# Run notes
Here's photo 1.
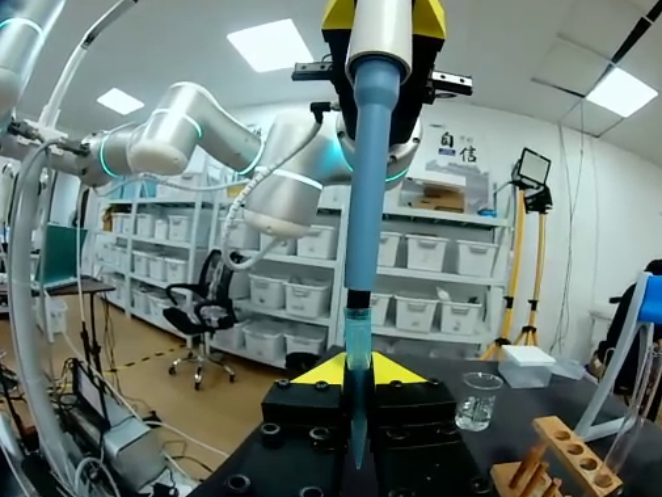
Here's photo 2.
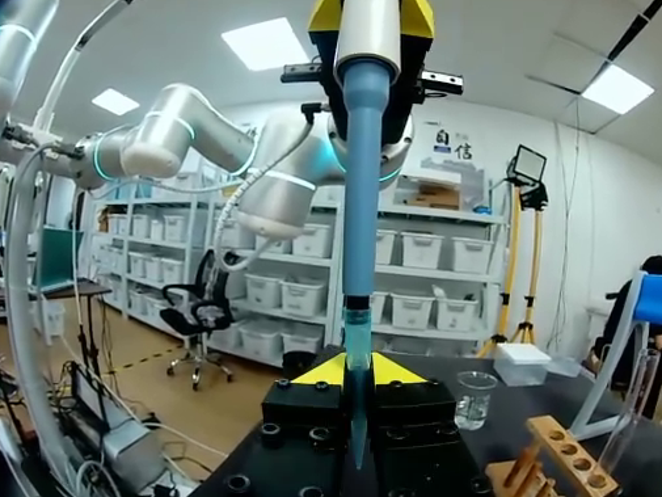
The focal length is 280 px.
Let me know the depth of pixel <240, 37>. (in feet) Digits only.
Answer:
5.4
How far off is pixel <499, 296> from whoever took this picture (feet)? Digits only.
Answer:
5.2
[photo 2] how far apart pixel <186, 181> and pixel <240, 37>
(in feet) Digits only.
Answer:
4.5
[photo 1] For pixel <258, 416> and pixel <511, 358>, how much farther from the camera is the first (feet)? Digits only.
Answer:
3.0
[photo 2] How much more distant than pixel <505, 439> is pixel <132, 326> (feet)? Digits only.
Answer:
7.0
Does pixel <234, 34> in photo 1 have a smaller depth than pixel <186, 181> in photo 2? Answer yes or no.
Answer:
yes
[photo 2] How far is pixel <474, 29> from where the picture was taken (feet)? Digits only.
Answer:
4.2
